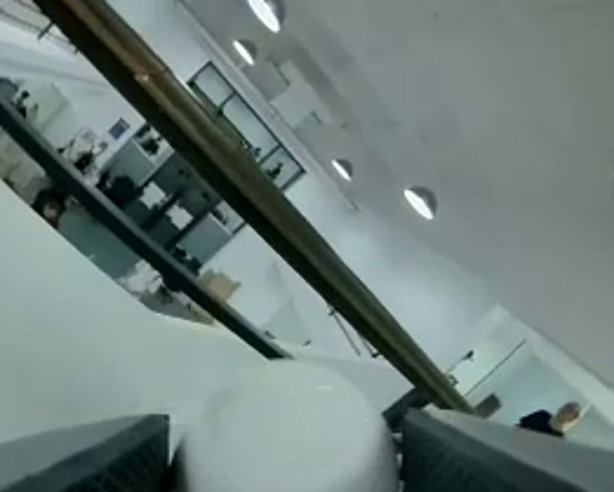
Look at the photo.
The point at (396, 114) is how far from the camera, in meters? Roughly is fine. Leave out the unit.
5.44
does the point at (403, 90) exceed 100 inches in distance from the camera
Yep.
